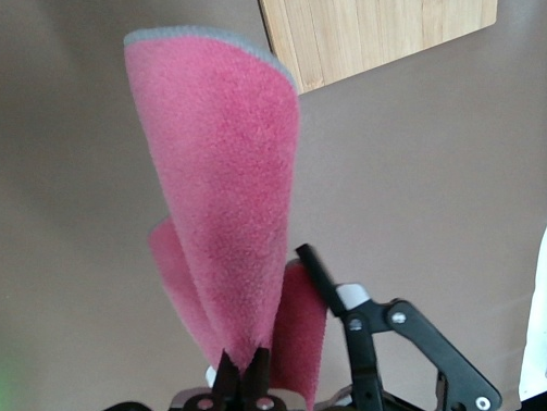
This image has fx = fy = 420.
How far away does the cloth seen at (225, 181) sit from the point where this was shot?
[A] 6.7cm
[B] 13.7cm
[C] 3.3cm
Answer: [B] 13.7cm
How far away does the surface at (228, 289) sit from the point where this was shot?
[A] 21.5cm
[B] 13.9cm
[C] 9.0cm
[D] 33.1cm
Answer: [B] 13.9cm
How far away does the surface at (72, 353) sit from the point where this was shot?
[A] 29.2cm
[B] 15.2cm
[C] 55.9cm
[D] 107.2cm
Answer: [C] 55.9cm
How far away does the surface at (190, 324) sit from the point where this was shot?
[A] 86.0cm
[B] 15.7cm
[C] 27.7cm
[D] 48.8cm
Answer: [B] 15.7cm
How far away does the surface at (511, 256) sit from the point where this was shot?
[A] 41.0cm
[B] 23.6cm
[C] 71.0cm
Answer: [C] 71.0cm
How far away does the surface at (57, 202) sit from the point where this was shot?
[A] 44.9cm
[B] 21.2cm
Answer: [A] 44.9cm
